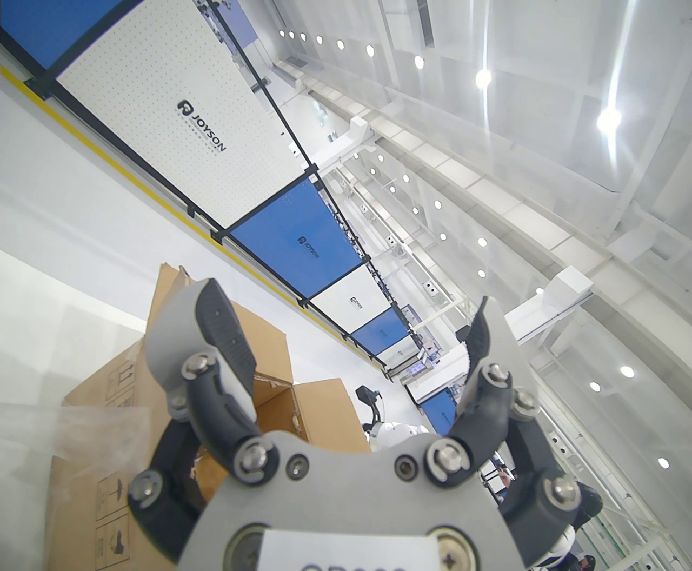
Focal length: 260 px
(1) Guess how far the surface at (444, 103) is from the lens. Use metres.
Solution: It's 5.937 metres away.
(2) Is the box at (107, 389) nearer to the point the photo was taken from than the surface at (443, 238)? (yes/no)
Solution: Yes.
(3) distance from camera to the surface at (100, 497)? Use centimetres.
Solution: 20.0 centimetres or so.
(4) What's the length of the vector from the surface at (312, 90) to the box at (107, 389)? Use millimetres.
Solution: roughly 9942 millimetres
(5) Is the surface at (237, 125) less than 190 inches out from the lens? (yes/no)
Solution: Yes.
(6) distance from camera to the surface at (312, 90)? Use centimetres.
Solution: About 792.3 centimetres.
